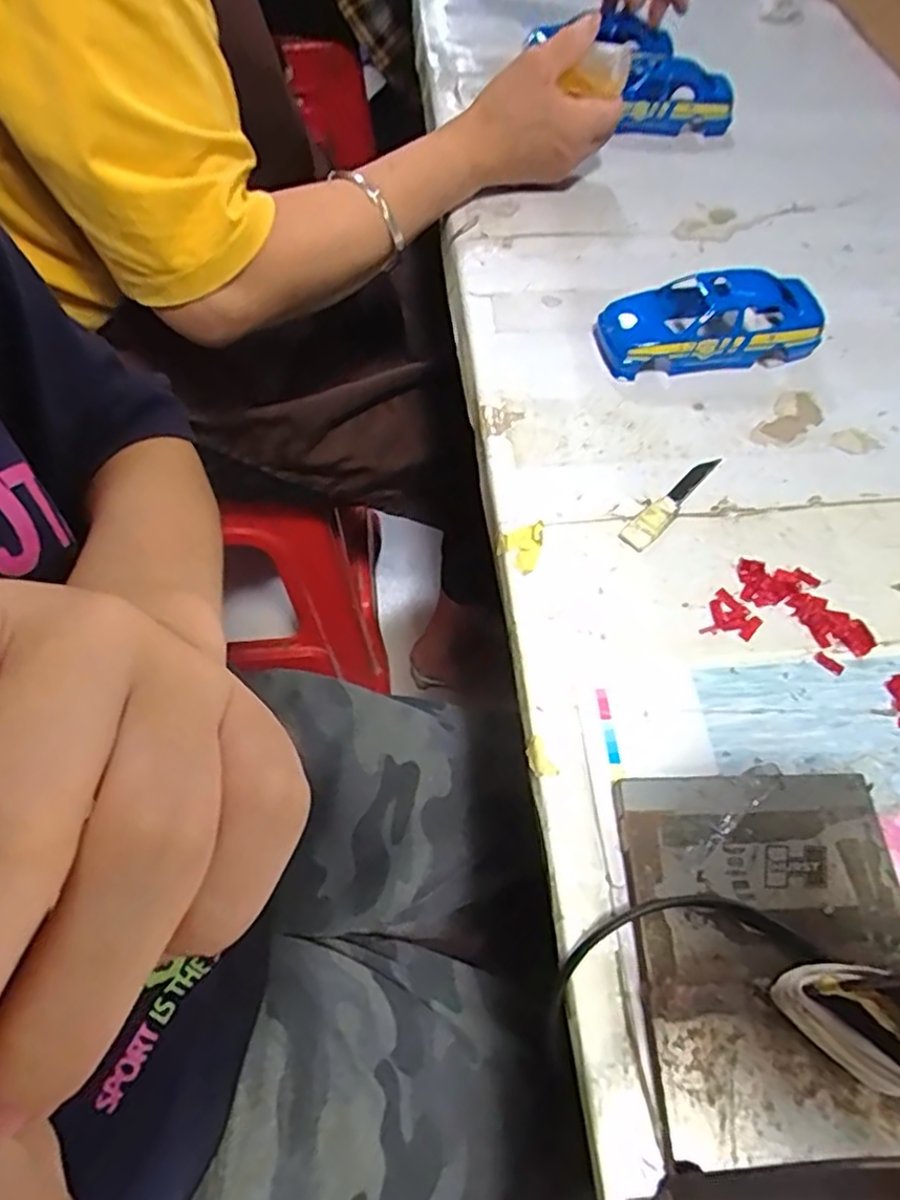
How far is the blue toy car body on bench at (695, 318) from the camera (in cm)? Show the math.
Edge pixels: (593, 335), (823, 310)
Real size parallel to the image plane ≈ 13.9 cm
Apparent size = sqrt((823 - 593)^2 + (335 - 310)^2) = 231 px
Focal length ≈ 690 px
Distance from the camera = focal length * real size / apparent size = 690 * 13.9 / 231 = 41.5 cm
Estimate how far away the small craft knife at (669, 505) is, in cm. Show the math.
Edge pixels: (628, 546), (716, 459)
Real size parallel to the image plane ≈ 6.4 cm
Apparent size = sqrt((716 - 628)^2 + (546 - 459)^2) = 124 px
Distance from the camera = focal length * real size / apparent size = 690 * 6.4 / 124 = 35.6 cm
